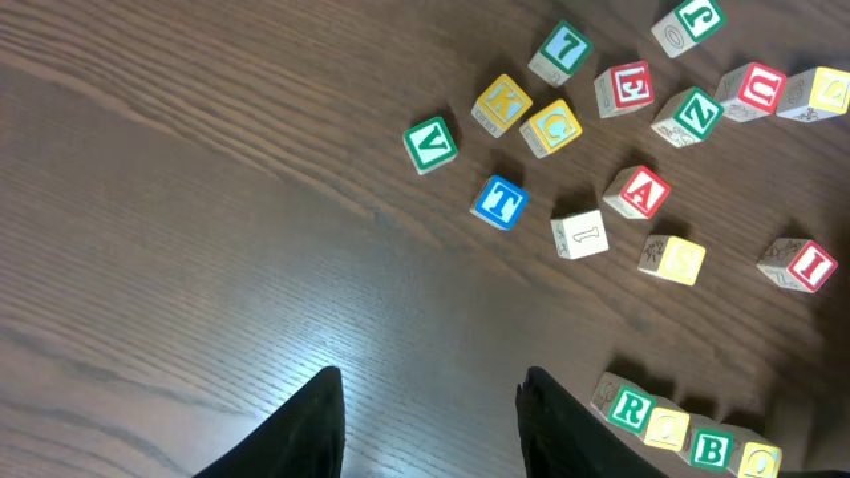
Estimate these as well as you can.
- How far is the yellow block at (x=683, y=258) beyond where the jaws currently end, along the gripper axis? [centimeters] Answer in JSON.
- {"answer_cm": 20.7}
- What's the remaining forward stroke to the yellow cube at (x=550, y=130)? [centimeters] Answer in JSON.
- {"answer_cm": 24.0}
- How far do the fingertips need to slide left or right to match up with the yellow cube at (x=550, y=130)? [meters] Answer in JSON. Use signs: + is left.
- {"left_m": -0.087}
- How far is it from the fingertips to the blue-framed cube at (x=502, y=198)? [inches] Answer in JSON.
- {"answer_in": 9.0}
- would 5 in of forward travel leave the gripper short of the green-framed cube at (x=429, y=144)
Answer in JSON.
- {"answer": true}
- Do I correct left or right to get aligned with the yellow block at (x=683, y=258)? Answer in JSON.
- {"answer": "right"}
